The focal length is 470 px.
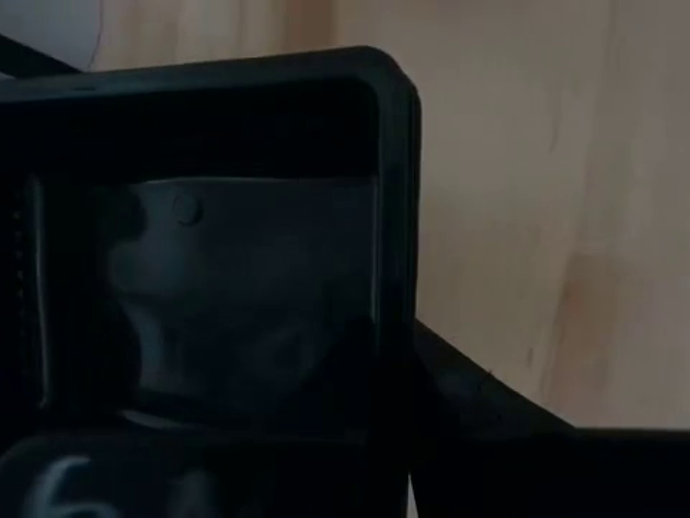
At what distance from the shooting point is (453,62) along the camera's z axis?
0.21 metres

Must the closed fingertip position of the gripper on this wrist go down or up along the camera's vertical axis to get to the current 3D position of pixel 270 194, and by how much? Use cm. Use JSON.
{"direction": "up", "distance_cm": 4.2}

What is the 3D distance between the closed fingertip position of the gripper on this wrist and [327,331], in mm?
51

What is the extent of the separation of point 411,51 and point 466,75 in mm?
28

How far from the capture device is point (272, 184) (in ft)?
0.52

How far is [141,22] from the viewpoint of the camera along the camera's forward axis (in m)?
0.25

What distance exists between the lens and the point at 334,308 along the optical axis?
15.6cm

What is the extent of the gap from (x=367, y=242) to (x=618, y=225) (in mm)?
112

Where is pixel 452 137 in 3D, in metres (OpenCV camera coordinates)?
(0.048, -0.054, 0.208)

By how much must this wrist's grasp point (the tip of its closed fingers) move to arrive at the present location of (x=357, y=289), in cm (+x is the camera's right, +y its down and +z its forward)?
(-0.7, -1.0, 4.5)

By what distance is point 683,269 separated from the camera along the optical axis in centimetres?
18.3

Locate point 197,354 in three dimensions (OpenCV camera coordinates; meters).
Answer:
(-0.054, 0.035, 0.170)

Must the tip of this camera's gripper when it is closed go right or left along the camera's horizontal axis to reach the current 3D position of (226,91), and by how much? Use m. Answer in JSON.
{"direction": "left", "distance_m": 0.035}

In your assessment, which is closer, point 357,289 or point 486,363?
point 357,289

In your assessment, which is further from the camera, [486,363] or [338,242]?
[486,363]

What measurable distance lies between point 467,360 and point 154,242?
129 mm

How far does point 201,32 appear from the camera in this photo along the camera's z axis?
24.3 centimetres

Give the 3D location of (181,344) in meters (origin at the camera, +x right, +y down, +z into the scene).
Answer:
(-0.060, 0.032, 0.171)

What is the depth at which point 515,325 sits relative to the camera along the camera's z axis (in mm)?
204

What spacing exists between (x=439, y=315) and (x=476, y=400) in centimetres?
14.9

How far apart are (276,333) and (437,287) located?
8.5cm

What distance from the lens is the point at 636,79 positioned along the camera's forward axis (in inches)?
7.31

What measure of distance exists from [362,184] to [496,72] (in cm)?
9.8

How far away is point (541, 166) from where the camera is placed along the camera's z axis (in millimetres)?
198
